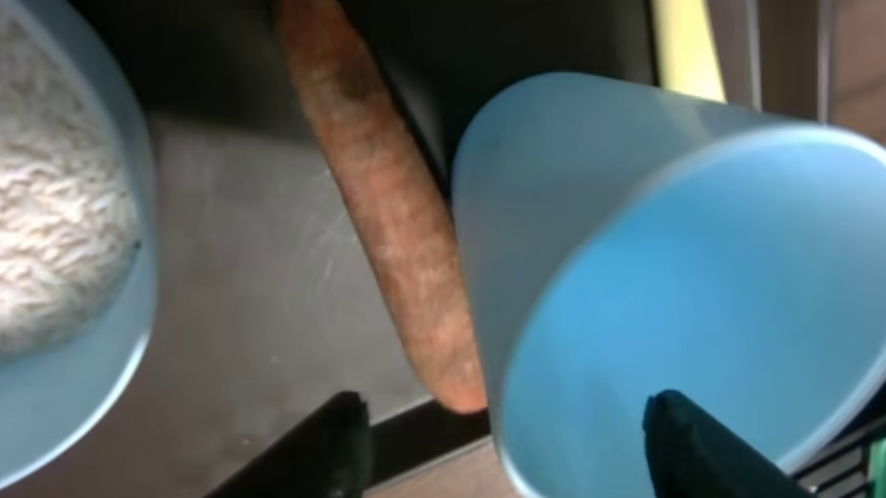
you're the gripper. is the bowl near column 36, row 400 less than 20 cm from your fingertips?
Yes
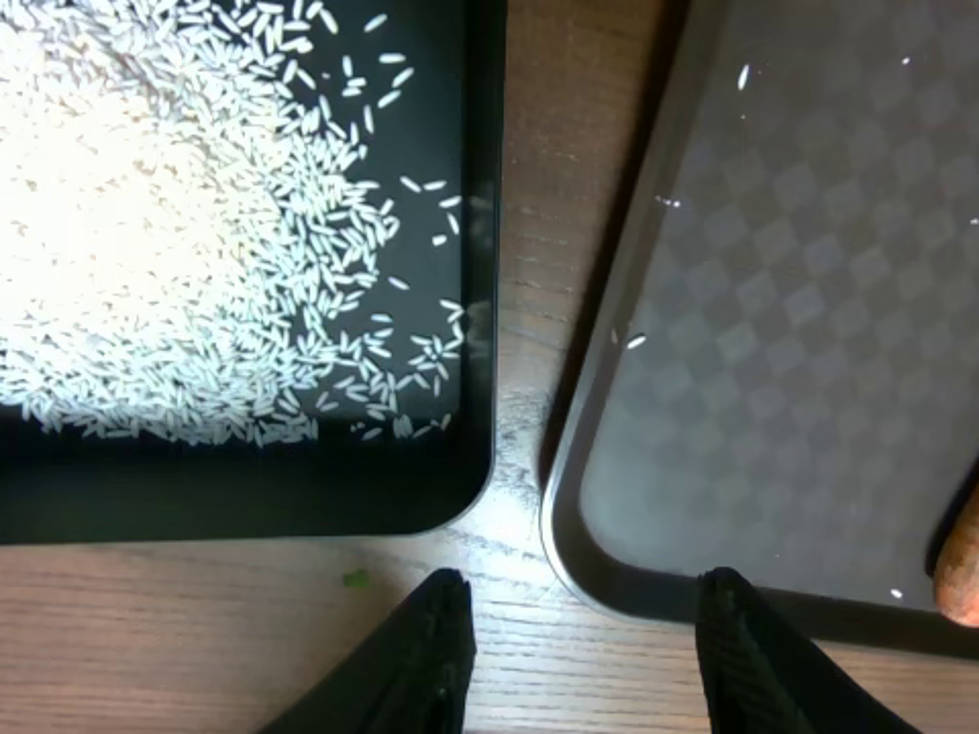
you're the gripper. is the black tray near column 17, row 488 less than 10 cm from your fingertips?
No
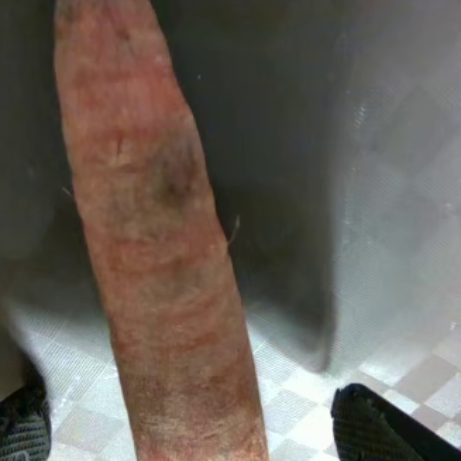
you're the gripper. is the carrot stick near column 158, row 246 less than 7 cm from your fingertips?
Yes
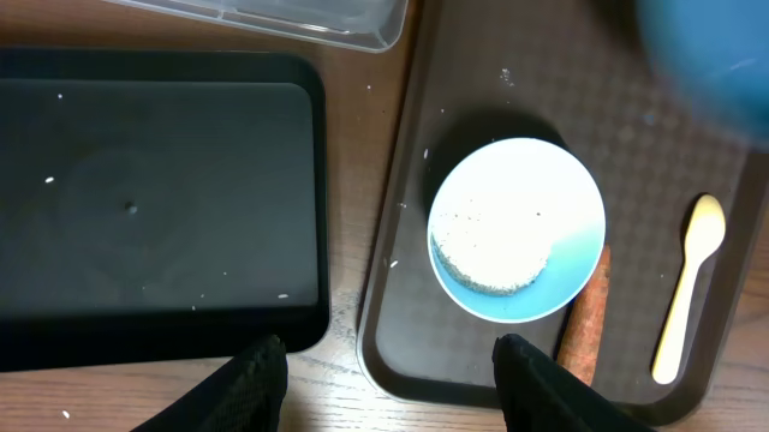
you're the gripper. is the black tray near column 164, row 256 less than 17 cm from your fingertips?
No
